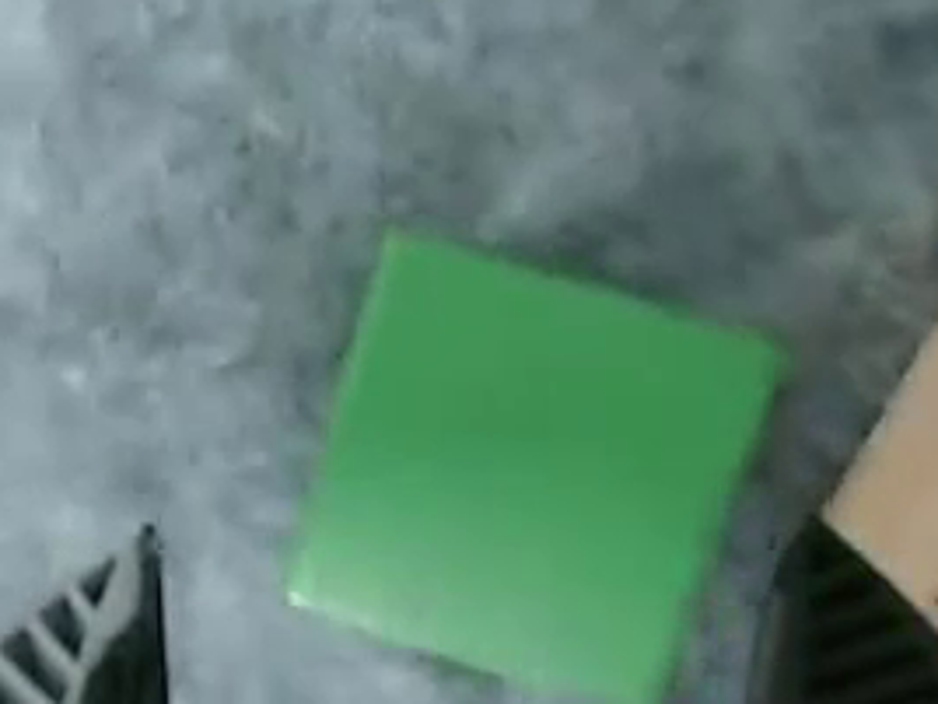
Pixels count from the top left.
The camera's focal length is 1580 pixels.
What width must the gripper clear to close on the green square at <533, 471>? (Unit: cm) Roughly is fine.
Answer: about 4 centimeters
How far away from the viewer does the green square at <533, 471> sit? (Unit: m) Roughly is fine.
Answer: about 0.14 meters
